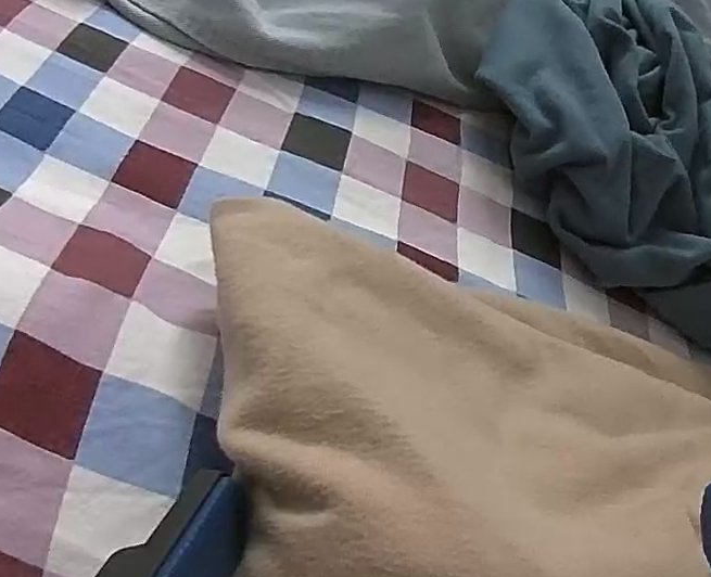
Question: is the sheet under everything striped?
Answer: No, it has a checkered pattern.

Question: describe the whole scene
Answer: The camera looks down at a checkered cloth surface in white, light blue, pink, dark red and black. A tan fabric fills much of the lower right, while a pale grey cloth and a crumpled blue-teal one lie along the top and upper right. Blue and black gripper parts poke in at the bottom left, with a bit of dark blue at the right edge.

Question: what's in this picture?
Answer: A tan piece of fabric, a crumpled blue-teal cloth and a pale grey cloth on a multicolored checkered sheet, with part of a blue and black gripper at the bottom edge.

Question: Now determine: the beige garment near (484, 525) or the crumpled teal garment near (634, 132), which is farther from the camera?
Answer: Out of the beige garment near (484, 525) and the crumpled teal garment near (634, 132), the one further from the camera is the crumpled teal garment.

